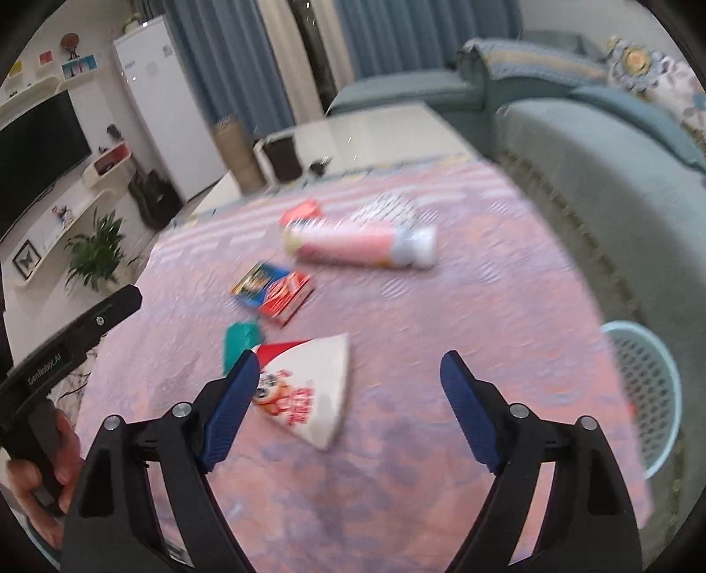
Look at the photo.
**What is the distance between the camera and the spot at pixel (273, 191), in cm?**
52.1 cm

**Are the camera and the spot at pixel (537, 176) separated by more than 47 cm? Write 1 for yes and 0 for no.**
1

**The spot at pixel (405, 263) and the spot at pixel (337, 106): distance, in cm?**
107.6 cm

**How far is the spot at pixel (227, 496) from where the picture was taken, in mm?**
156 mm

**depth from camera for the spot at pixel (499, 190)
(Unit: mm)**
331 mm

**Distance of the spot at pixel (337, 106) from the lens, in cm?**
101.2 cm

